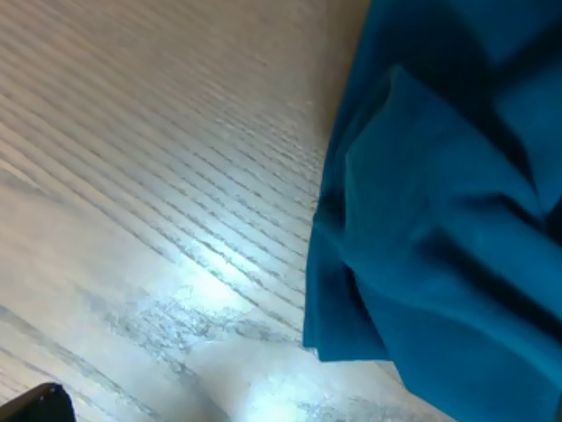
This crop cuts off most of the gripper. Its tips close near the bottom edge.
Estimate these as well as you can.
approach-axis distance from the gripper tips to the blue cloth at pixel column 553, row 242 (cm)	11
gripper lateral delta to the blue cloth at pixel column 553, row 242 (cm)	right 10
